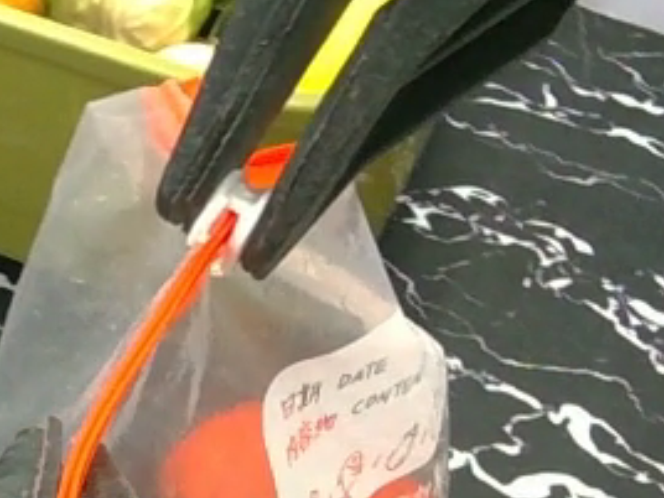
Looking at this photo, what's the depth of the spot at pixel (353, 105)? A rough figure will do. The camera is 17 cm from the spot at pixel (353, 105).
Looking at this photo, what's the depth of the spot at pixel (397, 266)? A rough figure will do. The camera is 57 cm from the spot at pixel (397, 266).
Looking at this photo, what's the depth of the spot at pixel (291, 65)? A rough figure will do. The camera is 18 cm from the spot at pixel (291, 65).
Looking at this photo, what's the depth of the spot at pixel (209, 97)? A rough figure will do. The camera is 18 cm from the spot at pixel (209, 97).
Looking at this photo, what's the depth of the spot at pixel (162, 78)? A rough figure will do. The camera is 37 cm from the spot at pixel (162, 78).
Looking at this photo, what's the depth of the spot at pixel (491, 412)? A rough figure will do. The camera is 52 cm from the spot at pixel (491, 412).
